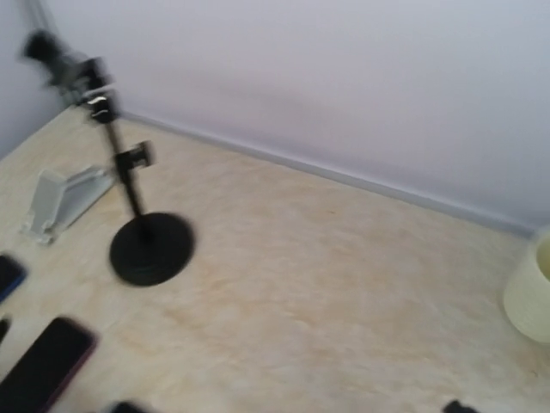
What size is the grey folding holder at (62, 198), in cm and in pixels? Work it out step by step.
True size ≈ 13.9 cm
Edge pixels: (22, 230), (90, 167)
Size in pixels = √((90 - 22)² + (230 - 167)²) = 93 px
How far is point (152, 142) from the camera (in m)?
0.723
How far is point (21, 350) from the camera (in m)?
0.463
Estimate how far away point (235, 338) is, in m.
0.454
